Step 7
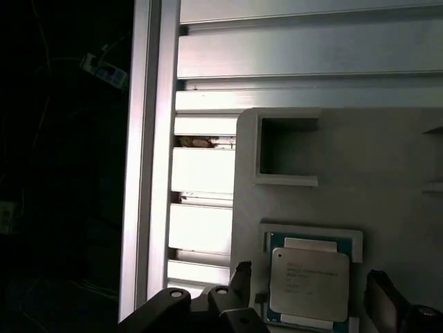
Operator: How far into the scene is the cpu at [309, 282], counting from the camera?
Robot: About 152 mm.
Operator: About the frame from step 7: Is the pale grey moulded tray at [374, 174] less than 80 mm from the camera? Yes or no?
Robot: No
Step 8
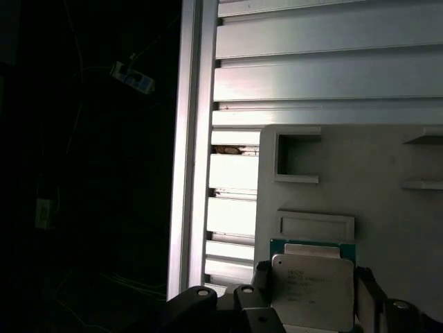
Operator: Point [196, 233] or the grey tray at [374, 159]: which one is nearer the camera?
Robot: That's the grey tray at [374, 159].
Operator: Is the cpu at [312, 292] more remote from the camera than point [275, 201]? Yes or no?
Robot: No
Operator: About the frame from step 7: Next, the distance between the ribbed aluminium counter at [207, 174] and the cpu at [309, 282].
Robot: It's about 91 mm.
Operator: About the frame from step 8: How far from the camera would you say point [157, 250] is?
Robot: Around 1136 mm.
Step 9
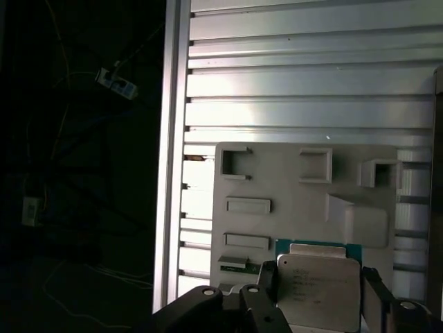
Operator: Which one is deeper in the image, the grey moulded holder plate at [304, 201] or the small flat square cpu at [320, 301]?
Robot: The grey moulded holder plate is the more distant one.
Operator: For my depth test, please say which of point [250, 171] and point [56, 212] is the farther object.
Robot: Point [56, 212] is farther.
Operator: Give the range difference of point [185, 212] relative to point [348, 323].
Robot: Point [185, 212] is 236 mm farther back.
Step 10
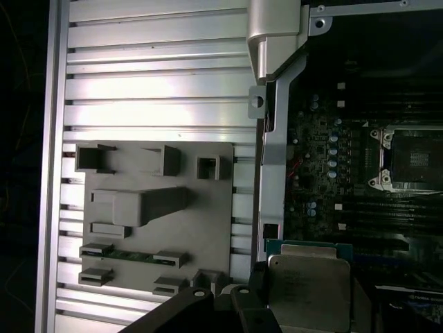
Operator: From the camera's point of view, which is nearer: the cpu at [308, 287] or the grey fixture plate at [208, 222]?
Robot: Closer: the cpu
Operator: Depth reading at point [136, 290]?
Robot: Maybe 376 mm.
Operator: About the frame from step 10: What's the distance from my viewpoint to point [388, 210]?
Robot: 304 mm, roughly.
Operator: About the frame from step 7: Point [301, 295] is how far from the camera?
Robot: Looks like 154 mm.
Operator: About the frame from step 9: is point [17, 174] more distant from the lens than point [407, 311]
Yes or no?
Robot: Yes
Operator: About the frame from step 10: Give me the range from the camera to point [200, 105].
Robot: Roughly 366 mm from the viewpoint.
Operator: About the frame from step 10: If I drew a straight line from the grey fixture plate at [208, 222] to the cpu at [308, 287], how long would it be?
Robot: They're about 244 mm apart.
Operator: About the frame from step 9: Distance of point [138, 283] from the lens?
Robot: 1247 mm, roughly.
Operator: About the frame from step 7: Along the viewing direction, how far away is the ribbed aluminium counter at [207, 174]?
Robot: It's roughly 188 mm from the lens.
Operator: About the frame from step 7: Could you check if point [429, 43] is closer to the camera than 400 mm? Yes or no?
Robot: Yes
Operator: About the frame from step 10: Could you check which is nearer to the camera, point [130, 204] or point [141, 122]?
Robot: That's point [130, 204].
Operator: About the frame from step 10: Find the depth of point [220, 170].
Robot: 327 mm.
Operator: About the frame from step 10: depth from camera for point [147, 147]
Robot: Approximately 377 mm.
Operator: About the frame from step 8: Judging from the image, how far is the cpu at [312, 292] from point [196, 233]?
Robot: About 138 mm apart.
